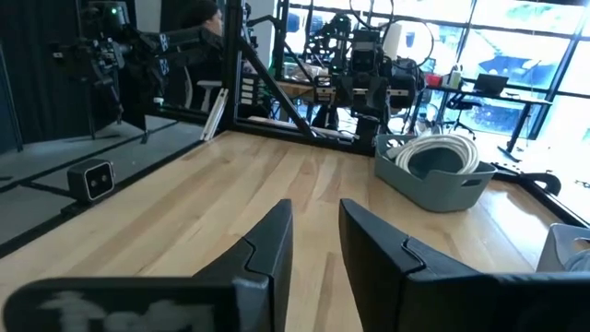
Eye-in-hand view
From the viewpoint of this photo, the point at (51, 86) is 227.4 cm away.
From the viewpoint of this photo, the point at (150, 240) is 35.0 cm away.
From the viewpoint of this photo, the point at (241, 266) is 6.1 cm away.
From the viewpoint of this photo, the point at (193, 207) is 42.8 cm away.
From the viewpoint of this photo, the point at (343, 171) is 63.6 cm away.
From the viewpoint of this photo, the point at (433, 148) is 62.5 cm away.
